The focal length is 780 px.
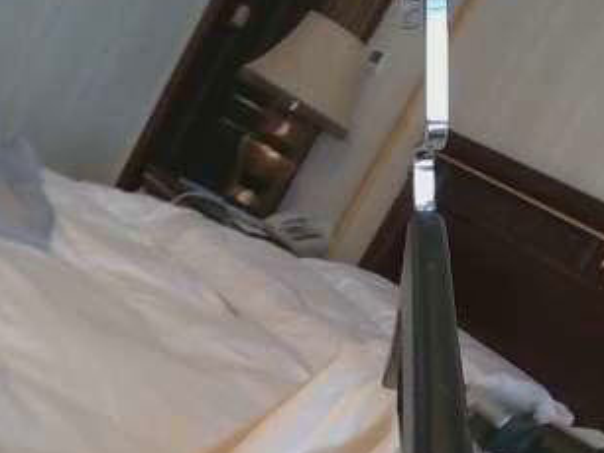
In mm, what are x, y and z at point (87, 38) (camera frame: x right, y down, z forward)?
(-943, -824, 3740)

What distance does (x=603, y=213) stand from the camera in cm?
206.3

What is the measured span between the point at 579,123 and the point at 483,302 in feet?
1.986

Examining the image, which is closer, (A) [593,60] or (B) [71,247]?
(B) [71,247]

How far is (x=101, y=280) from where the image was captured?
1179 mm

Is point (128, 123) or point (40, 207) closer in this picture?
point (40, 207)

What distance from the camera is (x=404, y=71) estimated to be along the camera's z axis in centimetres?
287.5

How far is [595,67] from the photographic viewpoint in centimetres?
231.5

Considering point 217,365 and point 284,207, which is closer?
point 217,365

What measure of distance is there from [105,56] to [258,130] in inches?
48.41

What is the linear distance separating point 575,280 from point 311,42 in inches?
49.56

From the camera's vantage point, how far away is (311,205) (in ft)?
9.787

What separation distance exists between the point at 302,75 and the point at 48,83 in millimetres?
1491

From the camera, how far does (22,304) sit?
0.887 metres

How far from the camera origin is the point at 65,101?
3.781m

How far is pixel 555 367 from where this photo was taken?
2029 mm

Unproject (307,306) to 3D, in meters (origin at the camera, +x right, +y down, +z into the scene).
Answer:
(0.014, 0.158, 1.527)

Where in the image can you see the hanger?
(431,361)
